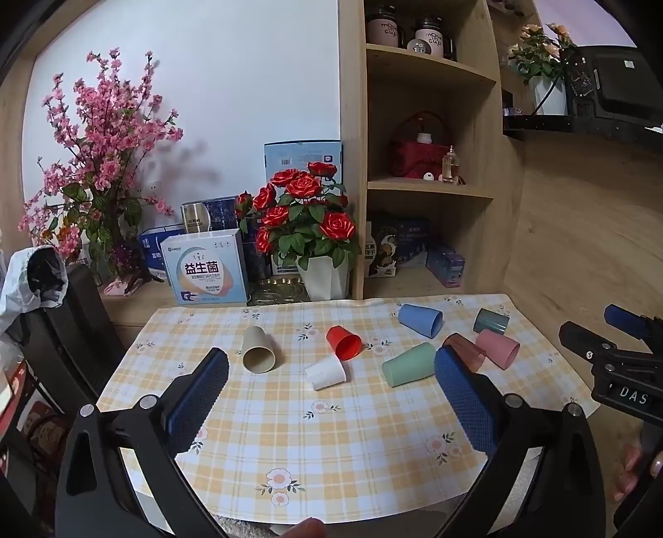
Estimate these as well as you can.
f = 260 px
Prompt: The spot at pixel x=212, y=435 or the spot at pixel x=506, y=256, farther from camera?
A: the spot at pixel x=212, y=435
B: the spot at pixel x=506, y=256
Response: B

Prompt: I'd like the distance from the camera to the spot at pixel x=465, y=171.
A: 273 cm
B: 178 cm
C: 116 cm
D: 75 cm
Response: D

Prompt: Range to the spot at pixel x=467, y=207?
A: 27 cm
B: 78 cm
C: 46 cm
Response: B

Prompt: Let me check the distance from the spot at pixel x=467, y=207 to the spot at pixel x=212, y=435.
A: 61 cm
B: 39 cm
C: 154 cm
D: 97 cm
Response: D

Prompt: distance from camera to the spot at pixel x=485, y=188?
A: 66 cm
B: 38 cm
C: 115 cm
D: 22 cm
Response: A

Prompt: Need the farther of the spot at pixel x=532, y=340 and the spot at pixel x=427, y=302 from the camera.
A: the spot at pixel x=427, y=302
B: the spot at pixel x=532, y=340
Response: A

